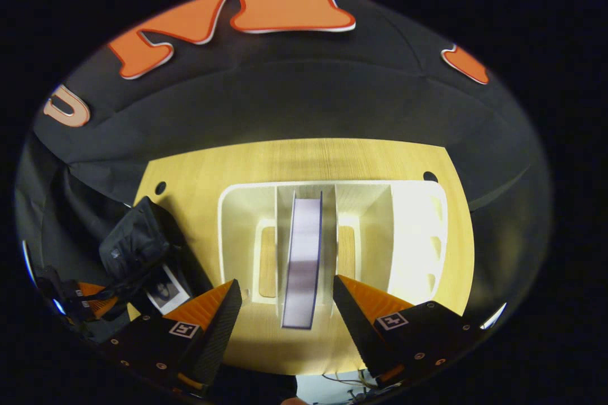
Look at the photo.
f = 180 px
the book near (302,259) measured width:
31 mm
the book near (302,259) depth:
164 mm
